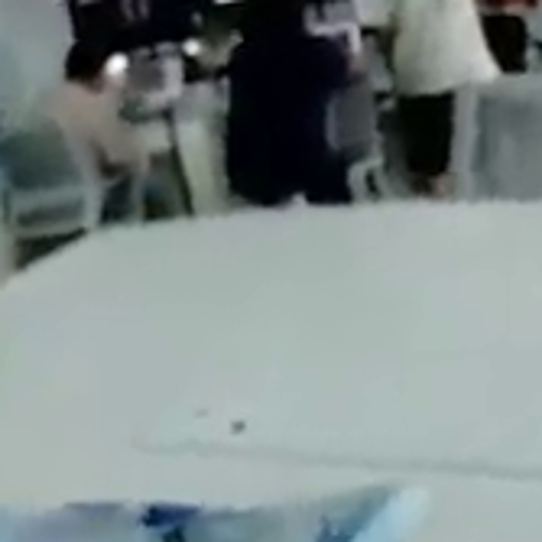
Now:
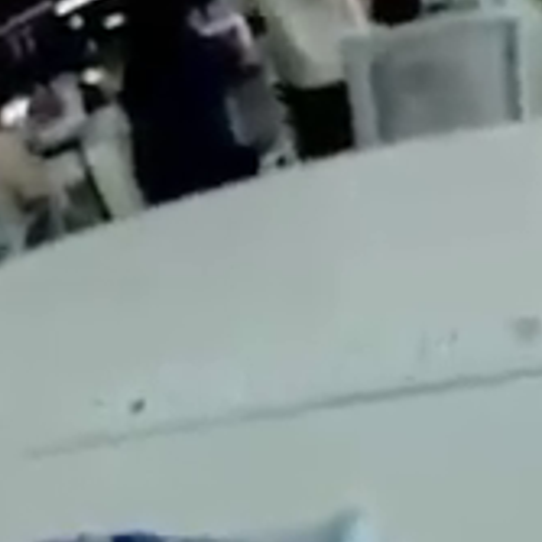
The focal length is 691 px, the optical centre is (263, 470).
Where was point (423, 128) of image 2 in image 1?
[517, 181]
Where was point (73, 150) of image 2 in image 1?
[163, 121]
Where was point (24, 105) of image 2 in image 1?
[122, 64]
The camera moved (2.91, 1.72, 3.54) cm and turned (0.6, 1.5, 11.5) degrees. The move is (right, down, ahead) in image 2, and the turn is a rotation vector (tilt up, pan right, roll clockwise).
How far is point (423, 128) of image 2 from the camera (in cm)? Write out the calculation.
In image 1: (517, 181)
Lens distortion: too large to triangulate
Estimated depth ≈ 130.4 cm
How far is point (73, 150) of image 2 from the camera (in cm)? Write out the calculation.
In image 1: (163, 121)
Lens distortion: too large to triangulate
Estimated depth ≈ 315.9 cm
